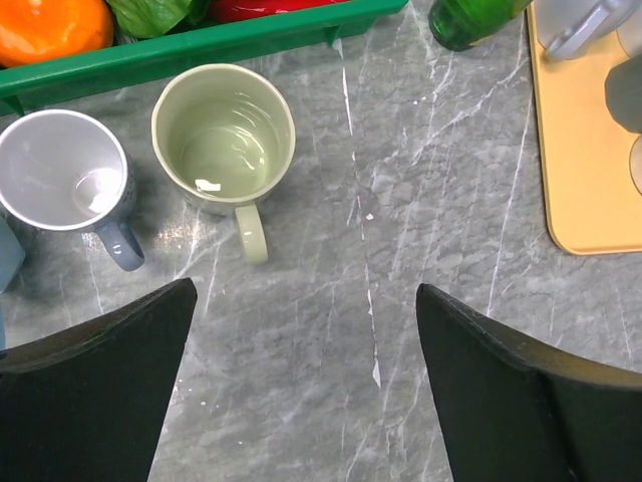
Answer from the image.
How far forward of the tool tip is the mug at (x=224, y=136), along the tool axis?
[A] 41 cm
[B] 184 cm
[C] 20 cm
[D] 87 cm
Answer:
C
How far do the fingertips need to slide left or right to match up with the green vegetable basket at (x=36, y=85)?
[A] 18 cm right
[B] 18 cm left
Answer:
B
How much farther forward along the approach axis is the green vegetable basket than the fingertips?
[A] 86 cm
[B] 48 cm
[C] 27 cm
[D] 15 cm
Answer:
D
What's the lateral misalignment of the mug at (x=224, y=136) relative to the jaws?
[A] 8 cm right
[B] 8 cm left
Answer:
B
